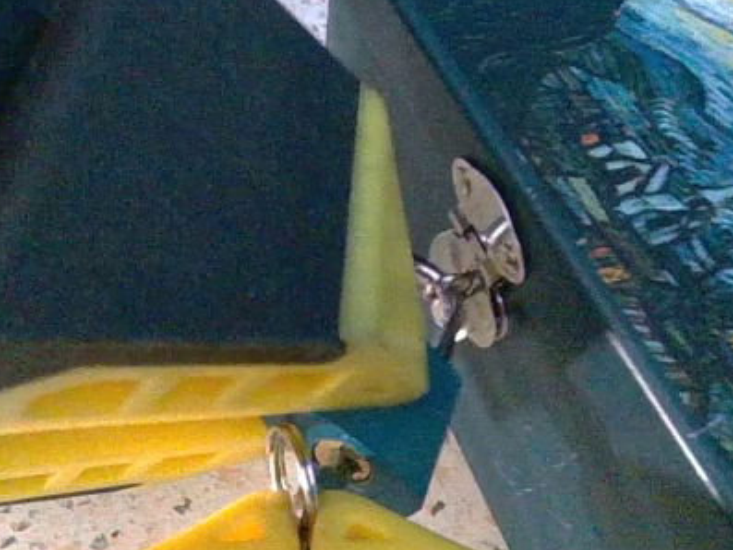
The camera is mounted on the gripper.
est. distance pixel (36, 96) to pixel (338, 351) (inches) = 1.4
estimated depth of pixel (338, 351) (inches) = 2.7
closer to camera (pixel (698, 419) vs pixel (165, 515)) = pixel (698, 419)
